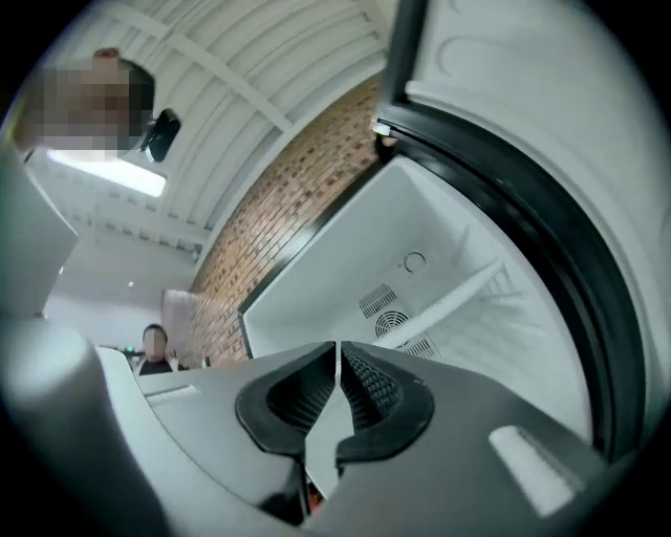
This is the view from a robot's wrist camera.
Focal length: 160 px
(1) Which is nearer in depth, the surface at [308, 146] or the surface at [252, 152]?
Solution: The surface at [308, 146]
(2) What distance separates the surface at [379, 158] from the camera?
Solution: 6.7 inches
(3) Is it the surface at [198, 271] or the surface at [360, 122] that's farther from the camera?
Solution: The surface at [198, 271]
